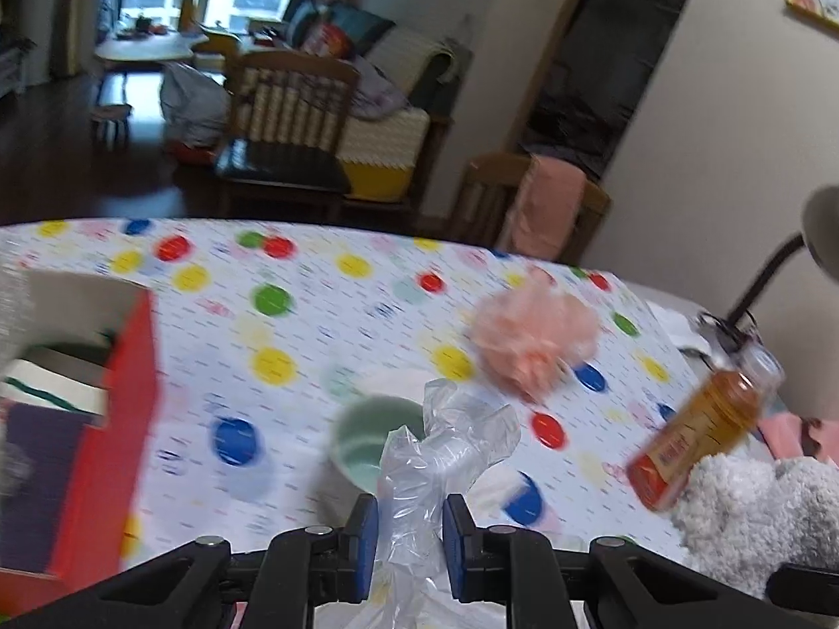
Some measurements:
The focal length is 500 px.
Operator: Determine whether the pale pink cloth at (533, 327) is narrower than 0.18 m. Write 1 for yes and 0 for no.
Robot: 1
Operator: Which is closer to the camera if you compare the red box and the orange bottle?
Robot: the red box
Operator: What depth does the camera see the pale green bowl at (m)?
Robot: 0.346 m
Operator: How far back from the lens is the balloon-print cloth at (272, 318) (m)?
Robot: 0.473 m
